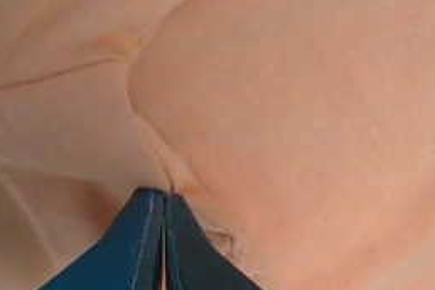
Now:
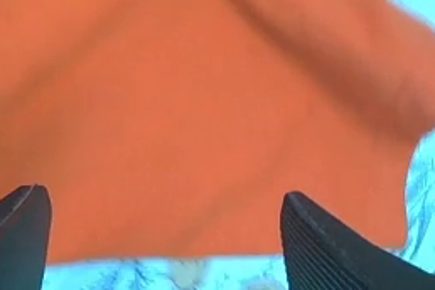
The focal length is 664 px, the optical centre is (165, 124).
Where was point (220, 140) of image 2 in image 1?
out of view
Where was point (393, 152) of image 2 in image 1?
out of view
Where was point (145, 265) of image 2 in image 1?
out of view
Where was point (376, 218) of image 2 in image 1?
out of view
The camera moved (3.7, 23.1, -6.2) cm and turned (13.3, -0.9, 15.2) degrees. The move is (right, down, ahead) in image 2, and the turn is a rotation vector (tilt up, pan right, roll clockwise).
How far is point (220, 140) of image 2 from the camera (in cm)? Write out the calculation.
In image 1: out of view, so can't triangulate
Depth ≈ 27.0 cm
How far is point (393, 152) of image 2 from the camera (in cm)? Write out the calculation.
In image 1: out of view, so can't triangulate
Depth ≈ 29.2 cm
